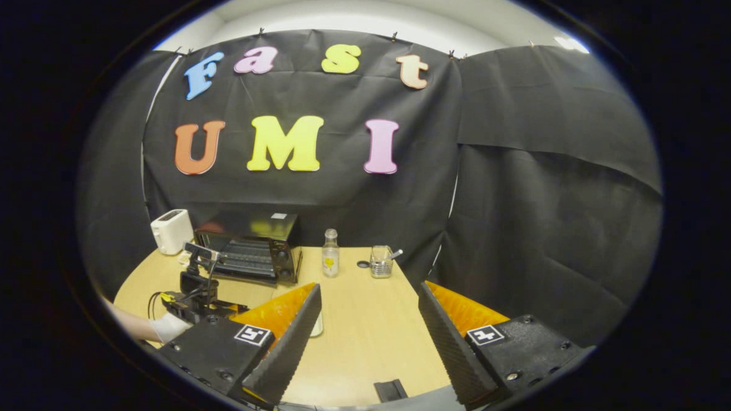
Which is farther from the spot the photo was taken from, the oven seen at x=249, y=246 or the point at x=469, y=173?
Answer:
My answer is the point at x=469, y=173.
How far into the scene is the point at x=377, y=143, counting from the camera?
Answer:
Maybe 89.7 cm.
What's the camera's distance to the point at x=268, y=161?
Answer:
Around 82.6 cm.
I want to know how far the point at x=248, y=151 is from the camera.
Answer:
It's roughly 78.6 cm from the lens.
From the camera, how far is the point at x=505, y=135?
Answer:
The point at x=505, y=135 sits about 64.0 cm away.
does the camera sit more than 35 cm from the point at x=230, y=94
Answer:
Yes.
